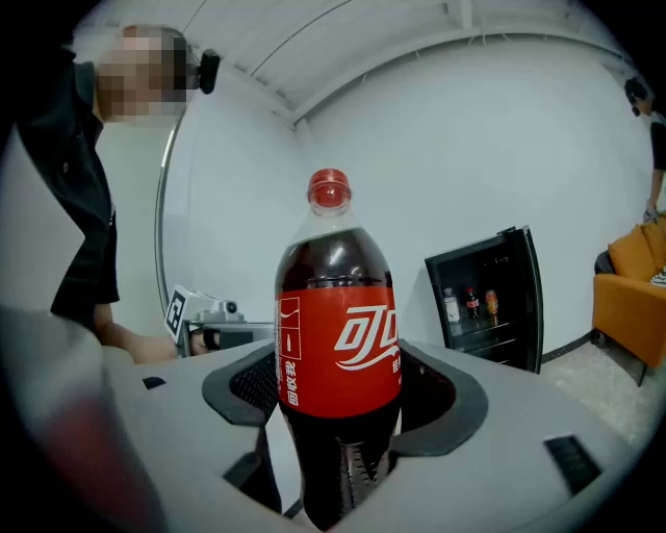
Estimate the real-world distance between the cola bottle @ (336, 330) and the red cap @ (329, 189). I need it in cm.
9.0 cm
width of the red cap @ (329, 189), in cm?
3.0 cm
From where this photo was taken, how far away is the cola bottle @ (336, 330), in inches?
2.7 in
